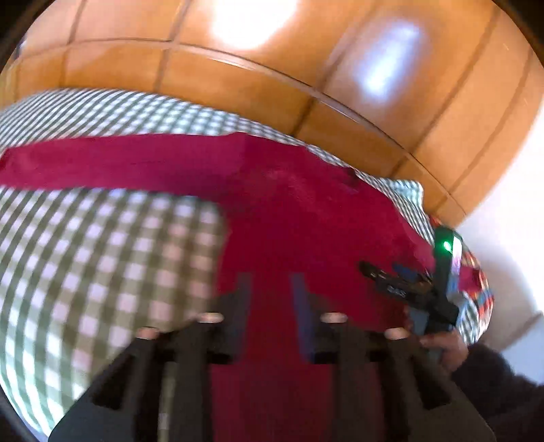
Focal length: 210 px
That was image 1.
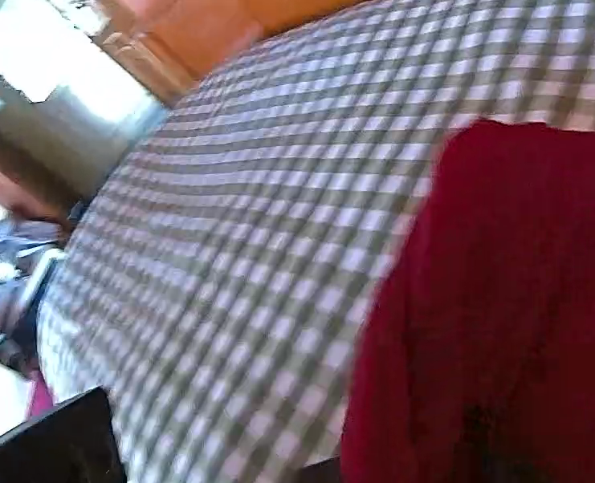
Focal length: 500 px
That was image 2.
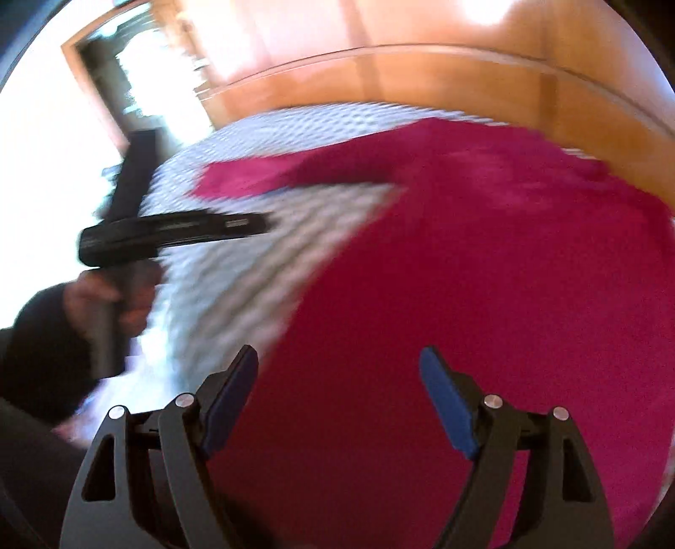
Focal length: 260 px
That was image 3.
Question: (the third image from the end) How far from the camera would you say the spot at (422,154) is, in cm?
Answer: Depth: 59.3 cm.

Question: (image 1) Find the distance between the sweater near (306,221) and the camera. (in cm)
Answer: About 27.2 cm from the camera.

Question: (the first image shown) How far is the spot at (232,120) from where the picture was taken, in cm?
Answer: Roughly 40.4 cm from the viewpoint.

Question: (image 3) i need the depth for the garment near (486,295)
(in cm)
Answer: About 20.0 cm from the camera.

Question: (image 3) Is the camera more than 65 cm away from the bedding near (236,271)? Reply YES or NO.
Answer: NO

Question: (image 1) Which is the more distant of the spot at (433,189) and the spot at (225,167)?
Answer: Farther: the spot at (433,189)

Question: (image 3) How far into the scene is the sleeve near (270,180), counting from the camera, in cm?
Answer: The camera is 39.4 cm from the sleeve near (270,180).

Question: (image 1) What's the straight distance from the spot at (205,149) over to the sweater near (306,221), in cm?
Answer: Best guess: 16.8 cm.

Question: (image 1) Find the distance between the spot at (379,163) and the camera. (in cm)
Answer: 62.3 cm or so.

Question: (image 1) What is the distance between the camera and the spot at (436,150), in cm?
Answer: Close to 57.5 cm.

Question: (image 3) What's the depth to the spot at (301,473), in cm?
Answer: Roughly 15.2 cm from the viewpoint.

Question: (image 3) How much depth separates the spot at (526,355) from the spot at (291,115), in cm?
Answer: My estimate is 46.1 cm.

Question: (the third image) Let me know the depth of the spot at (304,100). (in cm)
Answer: It's about 66.4 cm away.

